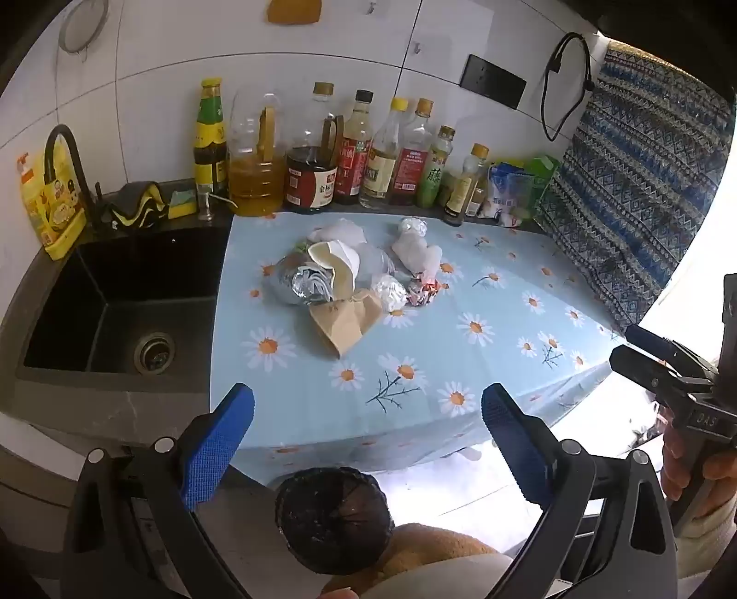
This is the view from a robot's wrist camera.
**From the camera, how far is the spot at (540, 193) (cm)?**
69.4 centimetres

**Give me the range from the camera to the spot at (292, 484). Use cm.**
49.0 centimetres

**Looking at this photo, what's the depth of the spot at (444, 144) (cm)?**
53.1 centimetres

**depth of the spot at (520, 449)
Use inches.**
3.0 inches

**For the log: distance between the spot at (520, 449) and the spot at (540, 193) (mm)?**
866 millimetres

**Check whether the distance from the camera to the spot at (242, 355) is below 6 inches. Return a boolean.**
false

